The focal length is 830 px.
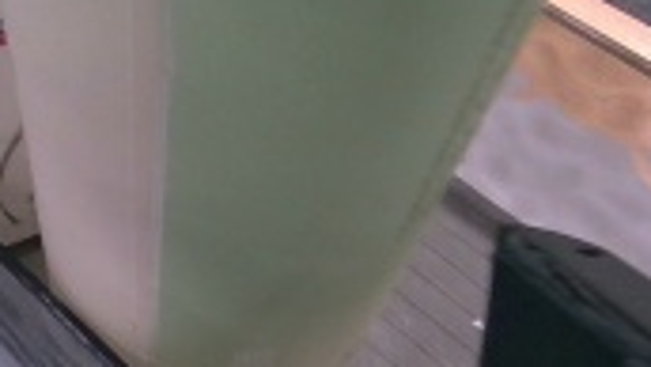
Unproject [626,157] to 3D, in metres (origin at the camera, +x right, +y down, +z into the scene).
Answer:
(0.080, -0.007, 0.246)

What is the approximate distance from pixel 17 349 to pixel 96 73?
13.6cm

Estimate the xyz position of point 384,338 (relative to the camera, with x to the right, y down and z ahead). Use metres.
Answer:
(0.016, 0.046, 0.252)

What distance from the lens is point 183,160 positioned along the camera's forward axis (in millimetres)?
112

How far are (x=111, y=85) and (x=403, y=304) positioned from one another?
0.558 feet

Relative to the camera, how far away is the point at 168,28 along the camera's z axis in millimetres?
95

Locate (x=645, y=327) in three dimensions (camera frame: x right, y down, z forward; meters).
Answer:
(0.029, 0.014, 0.084)

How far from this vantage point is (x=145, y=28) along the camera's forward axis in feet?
0.31

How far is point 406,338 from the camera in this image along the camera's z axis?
253mm

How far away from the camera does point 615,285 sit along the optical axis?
93 mm

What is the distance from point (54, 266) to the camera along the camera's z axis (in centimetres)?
15.8

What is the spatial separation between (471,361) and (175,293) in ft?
0.45

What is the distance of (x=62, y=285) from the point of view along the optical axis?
0.16 m

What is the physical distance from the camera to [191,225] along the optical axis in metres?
0.12

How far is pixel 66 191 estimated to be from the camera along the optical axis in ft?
0.43
